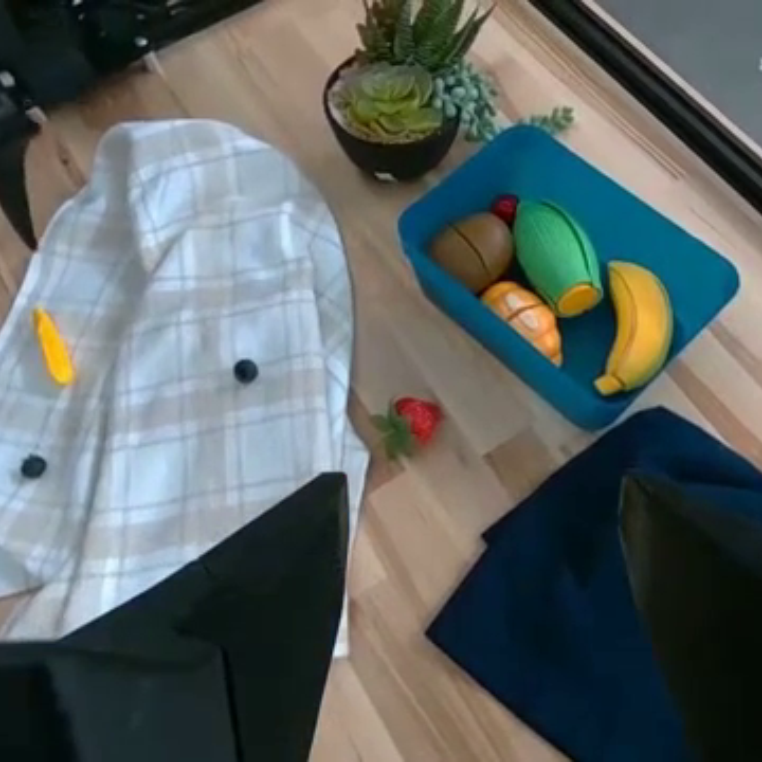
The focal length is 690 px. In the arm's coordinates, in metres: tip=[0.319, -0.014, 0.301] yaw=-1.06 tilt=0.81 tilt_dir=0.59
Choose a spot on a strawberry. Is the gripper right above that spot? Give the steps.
Strawberry: pixel (413, 424)
Spot straight below the gripper: (497, 655)
Gap right in the picture: about -0.045 m
Gap up in the picture: about 0.130 m
Picture right, in the arm's axes = (cos(yaw), sin(yaw)) = (cos(-1.06), sin(-1.06)) = (0.489, -0.872)
Picture up, in the arm's axes = (-sin(yaw), cos(yaw)) = (0.872, 0.489)
Move = gap right * picture right + gap up * picture up = -0.045 * (0.489, -0.872) + 0.130 * (0.872, 0.489) = (0.091, 0.103) m
Target = tip + move = (0.319, -0.014) + (0.091, 0.103) = (0.410, 0.089) m
Length of the move = sqrt(0.091^2 + 0.103^2) = 0.137 m
Lined up (within 0.02 m)? 0.137 >= 0.02, so no
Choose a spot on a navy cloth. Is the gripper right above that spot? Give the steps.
Navy cloth: pixel (576, 583)
Spot straight below the gripper: (497, 655)
Gap right in the picture: about 0.047 m
Gap up in the picture: about 0.038 m
Picture right, in the arm's axes = (cos(yaw), sin(yaw)) = (cos(-1.06), sin(-1.06)) = (0.489, -0.872)
Picture up, in the arm's axes = (-sin(yaw), cos(yaw)) = (0.872, 0.489)
Move = gap right * picture right + gap up * picture up = 0.047 * (0.489, -0.872) + 0.038 * (0.872, 0.489) = (0.056, -0.022) m
Target = tip + move = (0.319, -0.014) + (0.056, -0.022) = (0.375, -0.036) m
Length of the move = sqrt(0.056^2 + (-0.022)^2) = 0.060 m
Lined up (within 0.02 m)? 0.060 >= 0.02, so no
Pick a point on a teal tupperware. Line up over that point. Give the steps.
Teal tupperware: pixel (701, 276)
Spot straight below the gripper: (497, 655)
Gap right in the picture: about 0.137 m
Gap up in the picture: about 0.218 m
Picture right, in the arm's axes = (cos(yaw), sin(yaw)) = (cos(-1.06), sin(-1.06)) = (0.489, -0.872)
Picture up, in the arm's axes = (-sin(yaw), cos(yaw)) = (0.872, 0.489)
Move = gap right * picture right + gap up * picture up = 0.137 * (0.489, -0.872) + 0.218 * (0.872, 0.489) = (0.257, -0.013) m
Target = tip + move = (0.319, -0.014) + (0.257, -0.013) = (0.576, -0.027) m
Length of the move = sqrt(0.257^2 + (-0.013)^2) = 0.257 m
Lined up already (within 0.02 m)? 0.257 >= 0.02, so no
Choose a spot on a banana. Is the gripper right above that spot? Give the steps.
Banana: pixel (638, 324)
Spot straight below the gripper: (497, 655)
Gap right in the picture: about 0.096 m
Gap up in the picture: about 0.192 m
Picture right, in the arm's axes = (cos(yaw), sin(yaw)) = (cos(-1.06), sin(-1.06)) = (0.489, -0.872)
Picture up, in the arm's axes = (-sin(yaw), cos(yaw)) = (0.872, 0.489)
Move = gap right * picture right + gap up * picture up = 0.096 * (0.489, -0.872) + 0.192 * (0.872, 0.489) = (0.214, 0.010) m
Target = tip + move = (0.319, -0.014) + (0.214, 0.010) = (0.533, -0.004) m
Length of the move = sqrt(0.214^2 + 0.010^2) = 0.214 m
Lined up (within 0.02 m)? 0.214 >= 0.02, so no
